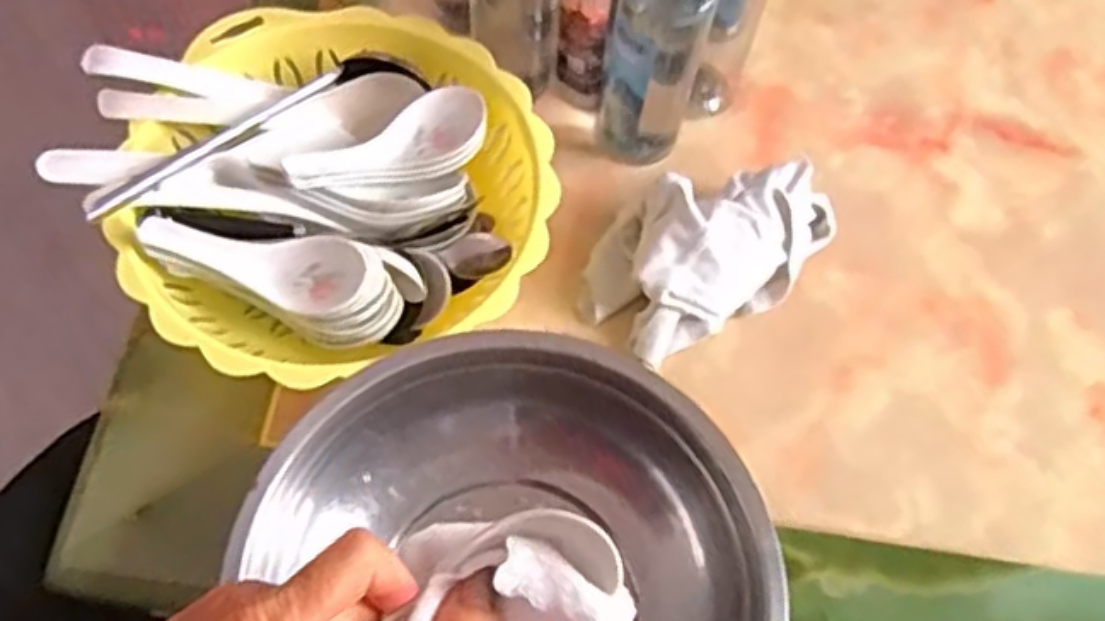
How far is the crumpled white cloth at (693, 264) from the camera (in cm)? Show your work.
Opposite edges: (585, 318), (820, 192)
Physical size across the view ≈ 16.0 cm
Size in the image = sqrt((820 - 585)^2 + (318 - 192)^2) = 267 px
Focal length ≈ 1000 px
Distance = focal length * physical size / size in the image = 1000 * 16.0 / 267 = 59.9 cm
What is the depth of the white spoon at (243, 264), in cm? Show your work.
Opposite edges: (143, 247), (379, 273)
Physical size across the view ≈ 13.0 cm
Size in the image = sqrt((379 - 143)^2 + (273 - 247)^2) = 237 px
Distance = focal length * physical size / size in the image = 1000 * 13.0 / 237 = 54.9 cm
